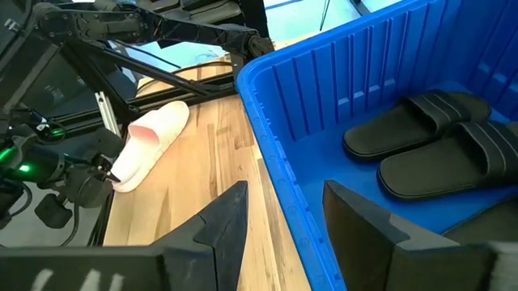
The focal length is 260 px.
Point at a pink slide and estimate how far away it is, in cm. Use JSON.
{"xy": [155, 129], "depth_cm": 57.4}
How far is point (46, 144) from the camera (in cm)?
69.9
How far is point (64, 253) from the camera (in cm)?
3.5
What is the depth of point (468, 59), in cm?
48.1
